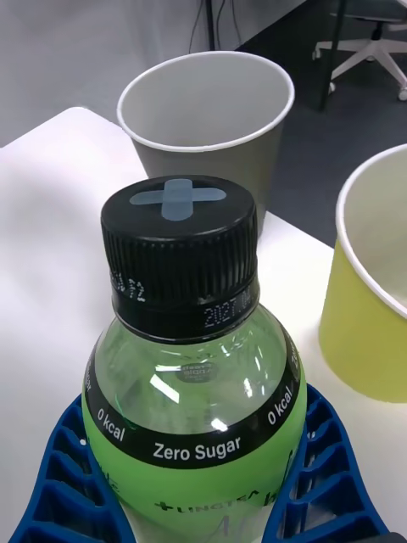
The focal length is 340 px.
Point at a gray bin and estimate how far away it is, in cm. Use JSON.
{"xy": [208, 126], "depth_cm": 52.3}
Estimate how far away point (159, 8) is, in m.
1.737
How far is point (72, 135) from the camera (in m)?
0.775
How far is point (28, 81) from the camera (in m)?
1.454
